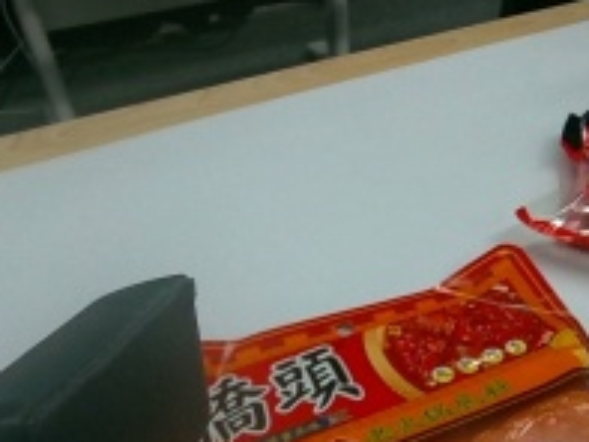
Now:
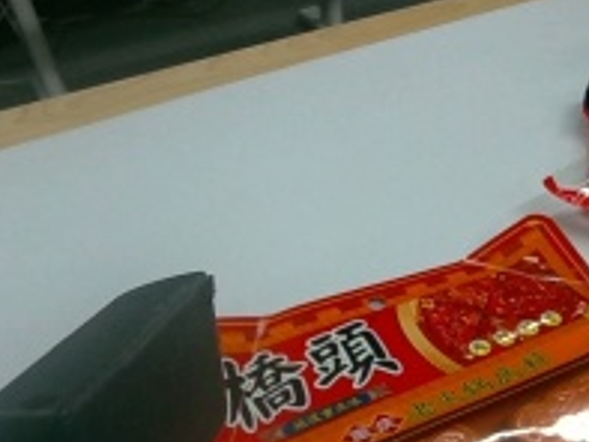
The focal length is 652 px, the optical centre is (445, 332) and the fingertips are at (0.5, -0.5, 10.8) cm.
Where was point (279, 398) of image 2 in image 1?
[239, 422]
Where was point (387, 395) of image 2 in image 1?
[346, 420]
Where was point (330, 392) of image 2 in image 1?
[290, 416]
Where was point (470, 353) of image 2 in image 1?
[433, 380]
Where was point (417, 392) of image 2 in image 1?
[376, 418]
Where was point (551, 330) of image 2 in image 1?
[515, 358]
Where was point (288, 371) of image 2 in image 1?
[251, 395]
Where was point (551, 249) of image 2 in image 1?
[521, 278]
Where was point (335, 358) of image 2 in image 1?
[298, 382]
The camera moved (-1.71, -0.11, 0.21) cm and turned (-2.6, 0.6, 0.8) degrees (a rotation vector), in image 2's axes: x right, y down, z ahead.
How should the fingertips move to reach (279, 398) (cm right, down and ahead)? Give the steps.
In image 1: (239, 422)
Lens distortion: small
With the camera's turn undone = (239, 422) rotated by (2.6, -0.6, -0.8) degrees = (234, 395)
Parallax in x = 234 - 279 = -45 px
Pixels from centre = 234 - 445 = -211 px
Depth = (focal length * move right - pixels from centre * move ahead) / parallax = (652 * (-1.71) - (-211) * 0.21) / (-45) = (-1114.92 - (-44.31)) / (-45) = -1070.61 / (-45) = 23.8 cm
Right of the camera = (x - centre x) * depth / focal length = (279 - 445) * 23.8 / 652 = -6.1 cm
Down from the camera = (y - centre y) * depth / focal length = (398 - 332) * 23.8 / 652 = 2.4 cm
Offset = (right, down, depth) - fingertips = (-6.1, 2.4, 23.8) - (0.5, -0.5, 10.8) = (-6.6, 2.9, 13.0) cm
Between the fingers? no
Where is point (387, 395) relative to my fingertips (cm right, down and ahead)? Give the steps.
In image 1: (346, 420)
Lens distortion: small
With the camera's turn undone = (346, 420) rotated by (2.6, -0.6, -0.8) degrees = (341, 392)
Parallax in x = 341 - 387 = -46 px
Pixels from centre = 341 - 445 = -104 px
Depth = (focal length * move right - pixels from centre * move ahead) / parallax = (652 * (-1.71) - (-104) * 0.21) / (-46) = (-1114.92 - (-21.84)) / (-46) = -1093.08 / (-46) = 23.8 cm
Right of the camera = (x - centre x) * depth / focal length = (387 - 445) * 23.8 / 652 = -2.1 cm
Down from the camera = (y - centre y) * depth / focal length = (395 - 332) * 23.8 / 652 = 2.3 cm
Offset = (right, down, depth) - fingertips = (-2.1, 2.3, 23.8) - (0.5, -0.5, 10.8) = (-2.6, 2.8, 13.0) cm
Between the fingers? no
